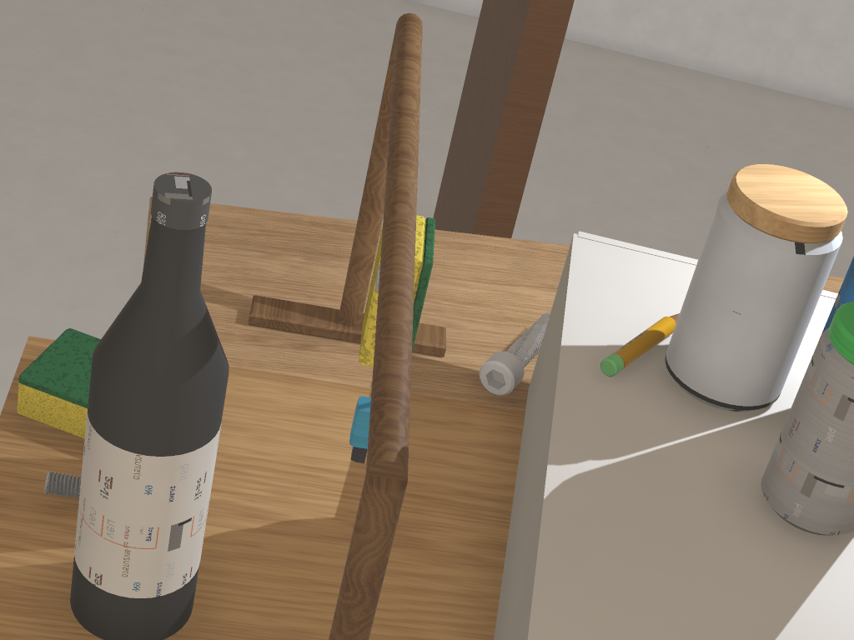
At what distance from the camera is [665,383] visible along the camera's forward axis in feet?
3.335

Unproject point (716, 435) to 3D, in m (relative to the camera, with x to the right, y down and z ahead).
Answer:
(0.184, 0.073, 0.980)

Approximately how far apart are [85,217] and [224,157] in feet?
1.291

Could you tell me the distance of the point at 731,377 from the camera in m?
0.984

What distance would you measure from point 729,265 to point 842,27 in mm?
3199

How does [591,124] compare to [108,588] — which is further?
[591,124]

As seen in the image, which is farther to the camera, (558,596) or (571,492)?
(571,492)

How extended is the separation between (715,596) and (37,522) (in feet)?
1.447

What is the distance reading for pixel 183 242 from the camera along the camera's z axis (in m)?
0.805

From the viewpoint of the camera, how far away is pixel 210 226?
4.425 feet

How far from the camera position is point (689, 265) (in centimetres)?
115.2

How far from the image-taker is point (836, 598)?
0.872m

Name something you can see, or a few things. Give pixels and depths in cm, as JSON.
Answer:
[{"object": "plug", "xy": [360, 430], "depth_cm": 79.3}, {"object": "jar", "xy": [756, 287], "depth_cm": 94.7}]

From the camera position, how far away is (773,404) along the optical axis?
40.21 inches

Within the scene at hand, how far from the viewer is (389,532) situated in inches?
27.49

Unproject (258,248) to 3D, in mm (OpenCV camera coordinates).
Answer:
(-146, -62, 1334)

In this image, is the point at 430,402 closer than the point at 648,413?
No

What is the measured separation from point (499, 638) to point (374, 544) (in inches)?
11.39
